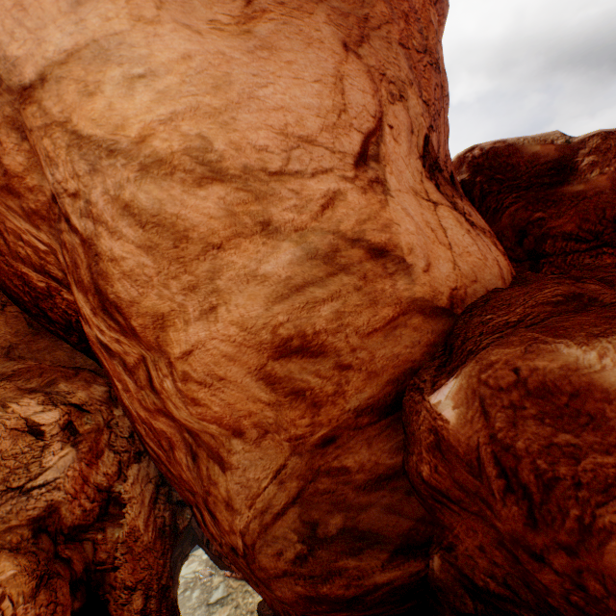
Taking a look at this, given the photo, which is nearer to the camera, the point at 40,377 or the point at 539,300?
the point at 539,300

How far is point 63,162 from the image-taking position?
6477 millimetres

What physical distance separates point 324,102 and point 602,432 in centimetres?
825

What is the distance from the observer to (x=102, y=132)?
5.98 m

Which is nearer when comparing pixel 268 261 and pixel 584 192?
pixel 268 261

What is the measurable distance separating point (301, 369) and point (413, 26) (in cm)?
1177

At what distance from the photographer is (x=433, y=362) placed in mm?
7262

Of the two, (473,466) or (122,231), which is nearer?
(473,466)

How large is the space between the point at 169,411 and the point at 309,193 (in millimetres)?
6480

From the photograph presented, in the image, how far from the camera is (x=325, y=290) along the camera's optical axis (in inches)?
253

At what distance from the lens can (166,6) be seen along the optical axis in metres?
6.54

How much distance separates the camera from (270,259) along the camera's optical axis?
21.4ft

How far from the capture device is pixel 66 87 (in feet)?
20.0

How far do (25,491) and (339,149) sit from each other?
1286cm

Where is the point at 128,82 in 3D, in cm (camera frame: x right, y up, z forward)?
(-352, 443, 604)

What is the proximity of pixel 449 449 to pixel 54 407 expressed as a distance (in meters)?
12.4

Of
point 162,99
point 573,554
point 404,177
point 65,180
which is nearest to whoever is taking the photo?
point 573,554

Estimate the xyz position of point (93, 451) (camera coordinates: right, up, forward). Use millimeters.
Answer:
(-7453, -5008, 10719)

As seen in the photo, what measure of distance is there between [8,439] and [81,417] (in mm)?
2044

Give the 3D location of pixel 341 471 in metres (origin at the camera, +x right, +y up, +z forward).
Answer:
(0.81, -3.99, 7.52)

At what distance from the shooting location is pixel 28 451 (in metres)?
9.35

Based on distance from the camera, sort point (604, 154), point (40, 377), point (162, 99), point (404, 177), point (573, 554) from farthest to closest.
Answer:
point (604, 154)
point (40, 377)
point (404, 177)
point (162, 99)
point (573, 554)

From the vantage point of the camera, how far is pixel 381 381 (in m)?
7.25
